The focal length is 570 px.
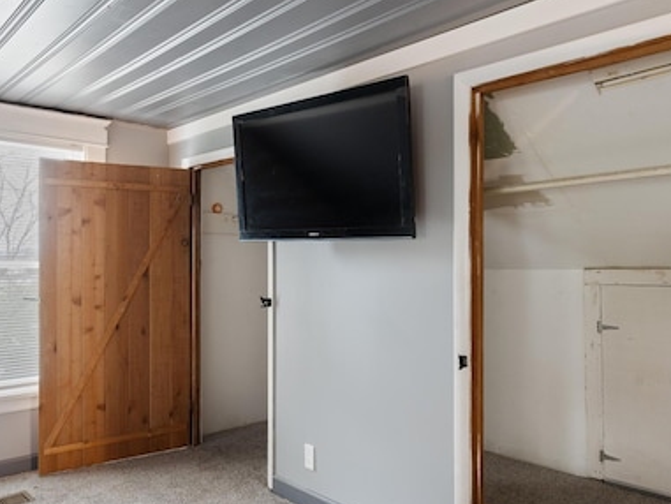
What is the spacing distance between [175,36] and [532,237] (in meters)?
2.24

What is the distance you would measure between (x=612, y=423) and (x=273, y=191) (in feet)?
7.94

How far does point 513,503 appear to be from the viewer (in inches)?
122

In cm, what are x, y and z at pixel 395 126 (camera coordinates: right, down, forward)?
(25, -52, 233)

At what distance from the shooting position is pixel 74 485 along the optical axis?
3.32m

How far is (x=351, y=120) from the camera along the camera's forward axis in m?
2.49

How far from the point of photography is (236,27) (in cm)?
231

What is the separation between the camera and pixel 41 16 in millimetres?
2230

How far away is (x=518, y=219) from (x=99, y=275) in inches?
104

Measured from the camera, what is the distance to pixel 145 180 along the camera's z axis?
388 cm

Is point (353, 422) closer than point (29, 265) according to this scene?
Yes

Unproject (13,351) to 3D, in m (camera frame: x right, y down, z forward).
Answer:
(-2.02, 0.62, 3.61)

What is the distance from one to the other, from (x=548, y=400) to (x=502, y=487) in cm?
67

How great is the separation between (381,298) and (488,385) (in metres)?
1.68

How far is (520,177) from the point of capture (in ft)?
9.60

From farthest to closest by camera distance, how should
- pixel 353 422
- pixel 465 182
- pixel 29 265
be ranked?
pixel 29 265 > pixel 353 422 > pixel 465 182

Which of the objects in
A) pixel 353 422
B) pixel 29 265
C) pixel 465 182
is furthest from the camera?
pixel 29 265

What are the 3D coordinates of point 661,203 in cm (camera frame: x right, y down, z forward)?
(156, -23, 270)

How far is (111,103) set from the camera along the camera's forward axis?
3547 mm

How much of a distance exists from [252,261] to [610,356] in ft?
8.98

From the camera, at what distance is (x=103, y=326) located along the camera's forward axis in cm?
371

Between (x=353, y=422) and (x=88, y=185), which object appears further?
(x=88, y=185)

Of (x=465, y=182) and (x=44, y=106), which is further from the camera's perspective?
(x=44, y=106)
